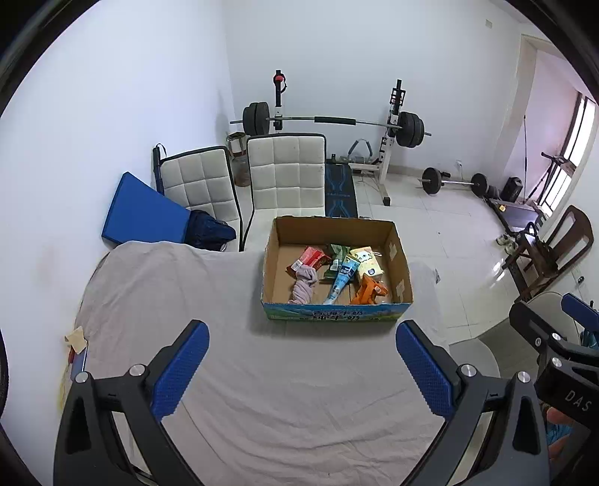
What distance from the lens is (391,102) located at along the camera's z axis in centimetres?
150.7

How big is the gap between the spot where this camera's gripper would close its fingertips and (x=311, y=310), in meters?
0.365

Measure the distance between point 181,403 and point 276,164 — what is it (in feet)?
3.538

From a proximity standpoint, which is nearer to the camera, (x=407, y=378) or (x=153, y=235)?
(x=407, y=378)

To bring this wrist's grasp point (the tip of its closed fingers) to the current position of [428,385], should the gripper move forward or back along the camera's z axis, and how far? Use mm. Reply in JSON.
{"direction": "back", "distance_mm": 57}

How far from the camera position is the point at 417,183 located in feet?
7.300

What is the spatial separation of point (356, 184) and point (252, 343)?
1980 millimetres

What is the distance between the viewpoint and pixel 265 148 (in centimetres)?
103.9

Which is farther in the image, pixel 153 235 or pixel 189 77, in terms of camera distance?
pixel 189 77

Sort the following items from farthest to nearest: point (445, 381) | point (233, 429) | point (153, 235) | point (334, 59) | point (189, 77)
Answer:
point (334, 59)
point (189, 77)
point (153, 235)
point (233, 429)
point (445, 381)

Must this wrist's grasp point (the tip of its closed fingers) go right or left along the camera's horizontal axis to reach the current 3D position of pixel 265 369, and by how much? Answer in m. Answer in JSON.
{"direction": "left", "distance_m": 0.082}

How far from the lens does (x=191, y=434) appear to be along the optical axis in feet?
1.133

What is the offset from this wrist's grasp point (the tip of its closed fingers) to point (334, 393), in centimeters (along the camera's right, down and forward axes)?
(7.2, 27.5, 30.3)

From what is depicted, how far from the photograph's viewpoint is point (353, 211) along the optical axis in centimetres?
165.8

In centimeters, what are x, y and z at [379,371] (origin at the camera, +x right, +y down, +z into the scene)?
(17.9, 27.7, 46.1)

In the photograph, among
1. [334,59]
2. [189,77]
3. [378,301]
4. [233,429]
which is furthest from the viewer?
[334,59]

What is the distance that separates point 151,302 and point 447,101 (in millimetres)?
2670

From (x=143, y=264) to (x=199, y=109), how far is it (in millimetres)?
1236

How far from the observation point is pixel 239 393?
428 mm

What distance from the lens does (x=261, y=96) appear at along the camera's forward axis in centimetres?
174.7

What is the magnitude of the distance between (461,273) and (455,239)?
1.233 feet

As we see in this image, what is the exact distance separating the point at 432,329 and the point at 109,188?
1.222m

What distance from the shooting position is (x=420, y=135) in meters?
1.504

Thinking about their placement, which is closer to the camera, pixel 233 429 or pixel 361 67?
pixel 233 429

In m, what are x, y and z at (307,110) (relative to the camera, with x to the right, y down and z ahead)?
(0.056, -1.324, 1.847)

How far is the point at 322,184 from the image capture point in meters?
1.178

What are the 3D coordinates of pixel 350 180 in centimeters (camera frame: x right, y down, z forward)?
(40.7, -60.8, 184.1)
